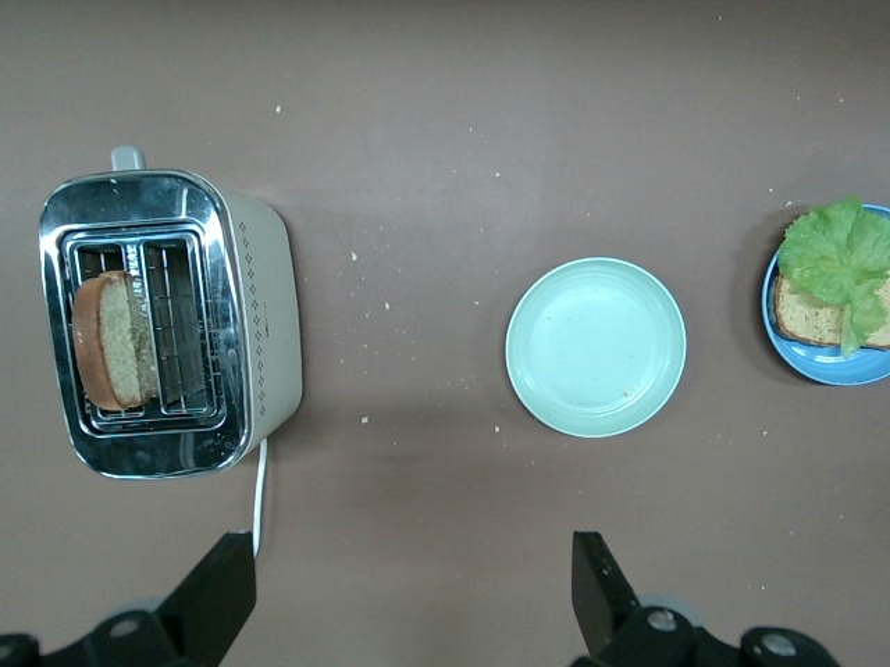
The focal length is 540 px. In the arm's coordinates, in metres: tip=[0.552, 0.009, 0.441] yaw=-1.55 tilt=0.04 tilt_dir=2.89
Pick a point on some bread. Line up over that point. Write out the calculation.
Bread: at (109, 325)
Spot straight below the gripper: (445, 342)
Error right in the image ≈ -0.239 m
Error up in the image ≈ 0.046 m
Image right, in the arm's axes = (cos(yaw), sin(yaw)) = (cos(-1.55), sin(-1.55)) = (0.021, -1.000)
Image up, in the arm's axes = (-sin(yaw), cos(yaw)) = (1.000, 0.021)
Move = error right × image right + error up × image up = -0.239 × (0.021, -1.000) + 0.046 × (1.000, 0.021) = (0.041, 0.240) m
New position = tip + move = (0.552, 0.009) + (0.041, 0.240) = (0.593, 0.249) m
Length of the move = √(0.041² + 0.240²) = 0.243 m
Lined up to begin with (within 0.02 m)? 0.243 ≥ 0.02, so no
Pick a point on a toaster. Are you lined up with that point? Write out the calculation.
Toaster: at (202, 250)
Spot straight below the gripper: (445, 342)
Error right in the image ≈ -0.183 m
Error up in the image ≈ 0.100 m
Image right, in the arm's axes = (cos(yaw), sin(yaw)) = (cos(-1.55), sin(-1.55)) = (0.021, -1.000)
Image up, in the arm's axes = (-sin(yaw), cos(yaw)) = (1.000, 0.021)
Move = error right × image right + error up × image up = -0.183 × (0.021, -1.000) + 0.100 × (1.000, 0.021) = (0.096, 0.185) m
New position = tip + move = (0.552, 0.009) + (0.096, 0.185) = (0.648, 0.194) m
Length of the move = √(0.096² + 0.185²) = 0.208 m
Lined up (within 0.02 m)? 0.208 ≥ 0.02, so no
